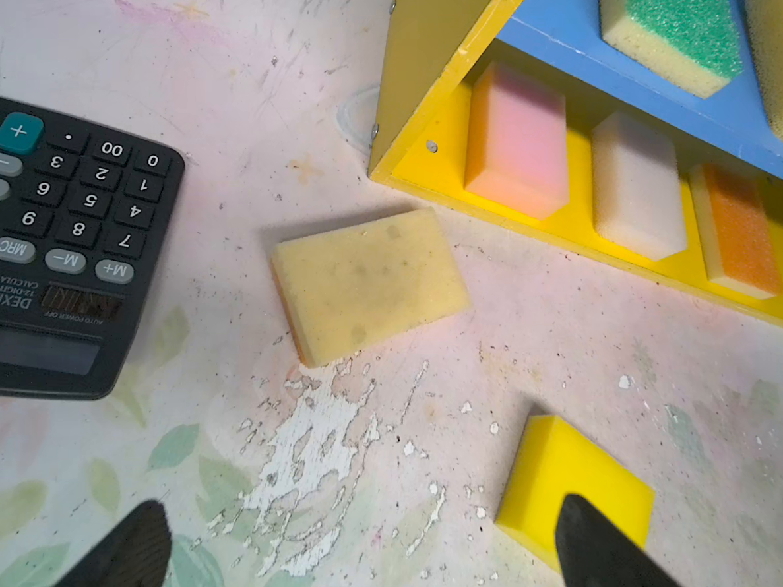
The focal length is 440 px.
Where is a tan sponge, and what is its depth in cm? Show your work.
Location: (369, 284)
Edges: (349, 226), (389, 338)
Apparent size = sqrt((389 - 349)^2 + (338 - 226)^2) = 119 px
True size: about 6.9 cm
Depth = focal length * true size / apparent size = 440 * 6.9 / 119 = 25.5 cm
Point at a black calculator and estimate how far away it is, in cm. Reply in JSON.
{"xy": [3, 231], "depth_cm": 21.1}
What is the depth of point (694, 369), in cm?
37.8
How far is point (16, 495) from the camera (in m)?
0.199
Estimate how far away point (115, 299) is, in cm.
21.6
